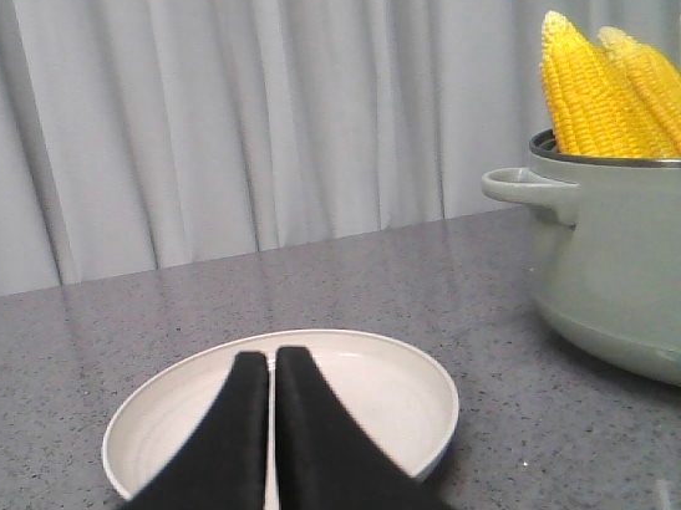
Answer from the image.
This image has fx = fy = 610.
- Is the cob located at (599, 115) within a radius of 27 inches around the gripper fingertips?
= Yes
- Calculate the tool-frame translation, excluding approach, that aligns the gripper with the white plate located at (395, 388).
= Right: 3.2 inches, down: 6.1 inches
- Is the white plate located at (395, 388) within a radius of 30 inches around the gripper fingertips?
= Yes
